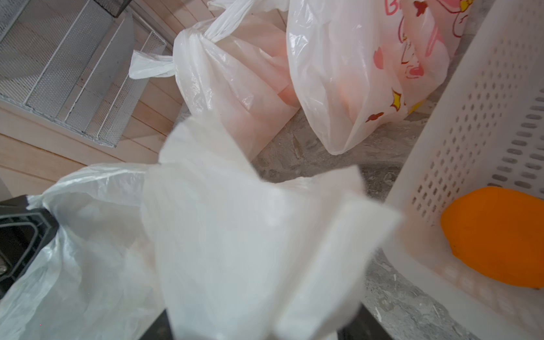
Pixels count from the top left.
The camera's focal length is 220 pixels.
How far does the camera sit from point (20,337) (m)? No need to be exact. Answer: 0.14
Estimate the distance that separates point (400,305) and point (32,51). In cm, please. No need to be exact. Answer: 82
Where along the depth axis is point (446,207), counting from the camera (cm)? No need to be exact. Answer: 22
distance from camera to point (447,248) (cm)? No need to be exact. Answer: 20
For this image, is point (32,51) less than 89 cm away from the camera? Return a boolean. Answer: True
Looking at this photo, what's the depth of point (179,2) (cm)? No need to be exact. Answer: 59
